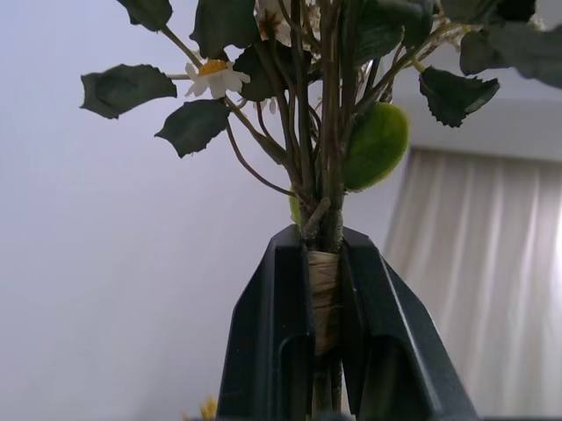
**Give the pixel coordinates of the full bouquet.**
(327, 149)

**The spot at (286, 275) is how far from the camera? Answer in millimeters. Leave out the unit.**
72

